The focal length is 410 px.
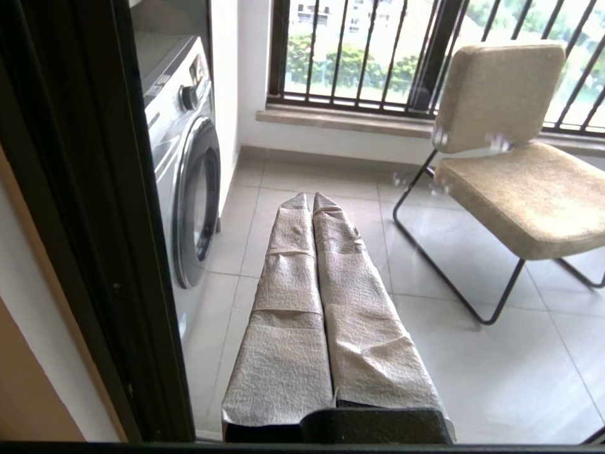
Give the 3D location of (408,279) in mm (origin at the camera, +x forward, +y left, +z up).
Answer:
(1647, -416, -211)

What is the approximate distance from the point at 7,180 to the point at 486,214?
1.34m

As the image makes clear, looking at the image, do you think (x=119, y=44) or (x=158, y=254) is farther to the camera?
(x=158, y=254)

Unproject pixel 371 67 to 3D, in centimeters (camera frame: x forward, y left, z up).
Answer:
(201.3, -32.9, 76.2)

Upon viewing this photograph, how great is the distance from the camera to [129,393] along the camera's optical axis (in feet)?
2.48

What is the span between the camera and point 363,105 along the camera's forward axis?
6.943ft

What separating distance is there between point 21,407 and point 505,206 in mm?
1390

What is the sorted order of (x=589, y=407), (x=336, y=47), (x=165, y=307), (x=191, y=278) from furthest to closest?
(x=336, y=47), (x=589, y=407), (x=191, y=278), (x=165, y=307)

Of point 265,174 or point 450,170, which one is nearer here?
point 450,170

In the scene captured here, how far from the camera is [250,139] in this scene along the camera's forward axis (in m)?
2.12

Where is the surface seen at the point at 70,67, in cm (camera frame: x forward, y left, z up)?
(38.8, 22.6, 15.5)

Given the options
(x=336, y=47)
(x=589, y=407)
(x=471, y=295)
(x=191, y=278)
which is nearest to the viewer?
(x=191, y=278)

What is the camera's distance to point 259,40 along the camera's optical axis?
5.973 feet

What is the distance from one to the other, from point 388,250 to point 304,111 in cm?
82.2

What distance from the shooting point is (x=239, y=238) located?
1707 mm

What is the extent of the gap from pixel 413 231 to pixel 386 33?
2.979ft

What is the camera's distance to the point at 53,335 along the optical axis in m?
0.56

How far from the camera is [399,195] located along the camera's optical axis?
2.04 metres

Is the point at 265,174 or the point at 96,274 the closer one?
the point at 96,274

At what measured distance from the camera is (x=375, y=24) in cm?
188.8

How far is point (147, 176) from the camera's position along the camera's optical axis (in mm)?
481

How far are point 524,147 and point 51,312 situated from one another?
1.81 meters

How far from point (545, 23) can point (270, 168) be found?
1364mm
